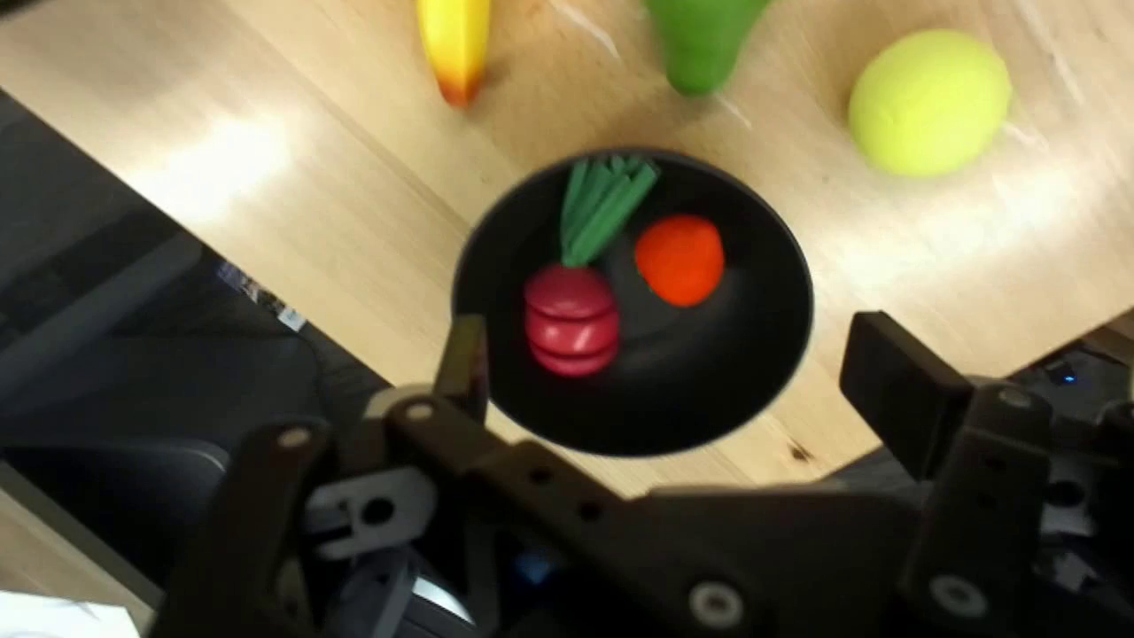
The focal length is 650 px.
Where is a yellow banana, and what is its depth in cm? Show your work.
Pixel: (454, 29)
Edge pixels: (426, 53), (485, 53)
Size in pixels = 485 - 426 = 59 px
Actual size ≈ 2.6 cm
Distance from the camera = focal length · actual size / size in pixels = 650 · 2.6 / 59 = 28.6 cm
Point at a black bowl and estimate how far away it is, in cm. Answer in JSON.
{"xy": [698, 373], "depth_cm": 36.7}
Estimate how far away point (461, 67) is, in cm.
28.8
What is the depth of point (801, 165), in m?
0.33
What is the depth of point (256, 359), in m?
1.38
